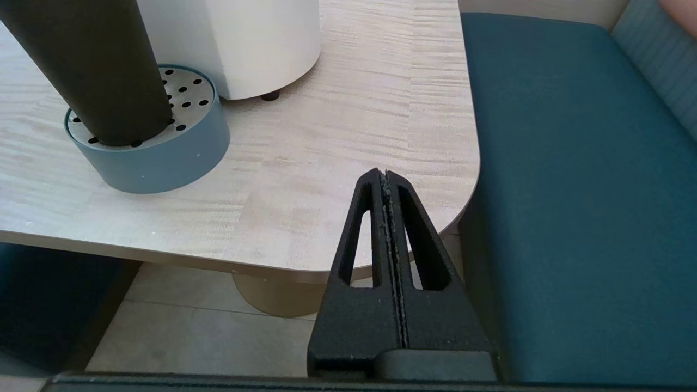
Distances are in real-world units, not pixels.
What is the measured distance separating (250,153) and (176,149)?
0.230 feet

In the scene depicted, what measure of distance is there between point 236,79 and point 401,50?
22.6 centimetres

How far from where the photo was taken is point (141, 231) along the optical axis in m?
0.280

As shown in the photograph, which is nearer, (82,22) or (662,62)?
(82,22)

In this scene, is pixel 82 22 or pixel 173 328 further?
pixel 173 328

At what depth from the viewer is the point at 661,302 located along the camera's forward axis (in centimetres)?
56.8

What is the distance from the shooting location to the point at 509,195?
0.706m

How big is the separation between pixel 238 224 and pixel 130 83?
126mm

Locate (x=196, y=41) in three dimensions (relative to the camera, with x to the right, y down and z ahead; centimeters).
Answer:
(-13.8, -13.7, 31.4)

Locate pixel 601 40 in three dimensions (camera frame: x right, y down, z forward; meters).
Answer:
(0.783, -0.488, 1.109)

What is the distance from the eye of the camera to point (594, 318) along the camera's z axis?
54.9 centimetres

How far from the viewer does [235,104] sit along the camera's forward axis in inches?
15.01

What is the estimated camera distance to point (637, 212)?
26.87 inches

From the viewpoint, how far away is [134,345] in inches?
37.50

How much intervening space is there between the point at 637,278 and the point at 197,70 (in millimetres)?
726

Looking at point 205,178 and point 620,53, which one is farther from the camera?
point 620,53

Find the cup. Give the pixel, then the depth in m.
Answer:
(92, 65), 0.222 m

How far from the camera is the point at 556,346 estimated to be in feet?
1.716
